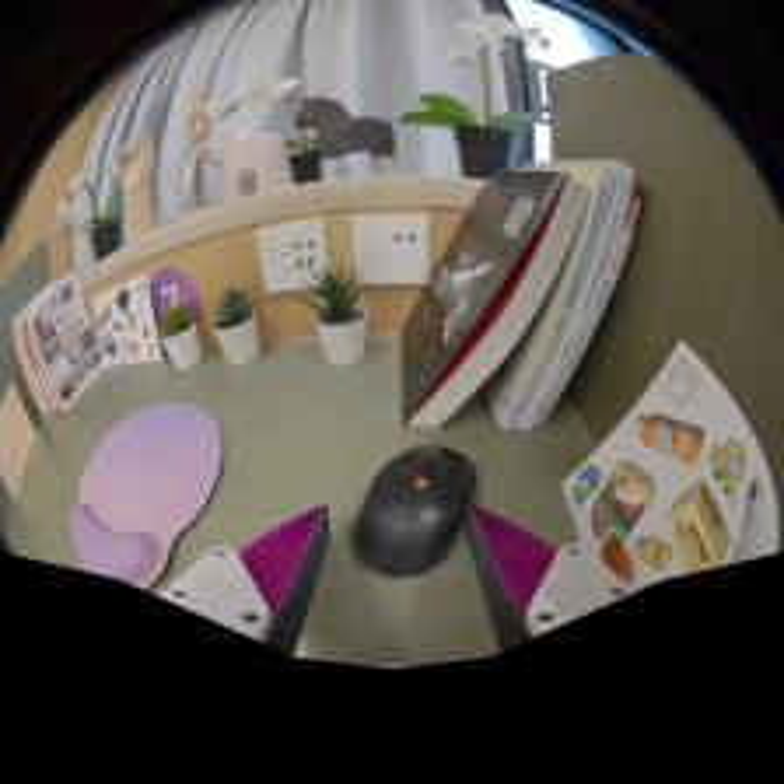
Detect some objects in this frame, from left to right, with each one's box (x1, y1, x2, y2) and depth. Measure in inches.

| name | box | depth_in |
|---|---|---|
| small potted succulent | [158, 304, 203, 371] | 13.6 |
| small potted succulent | [214, 287, 259, 364] | 13.5 |
| white wall socket | [256, 217, 329, 294] | 13.1 |
| small potted succulent | [301, 262, 368, 368] | 12.6 |
| white wall socket | [354, 214, 430, 284] | 13.1 |
| black computer mouse | [354, 444, 476, 578] | 6.4 |
| book | [402, 172, 588, 427] | 8.4 |
| book | [483, 161, 616, 430] | 10.0 |
| book | [518, 182, 644, 430] | 9.0 |

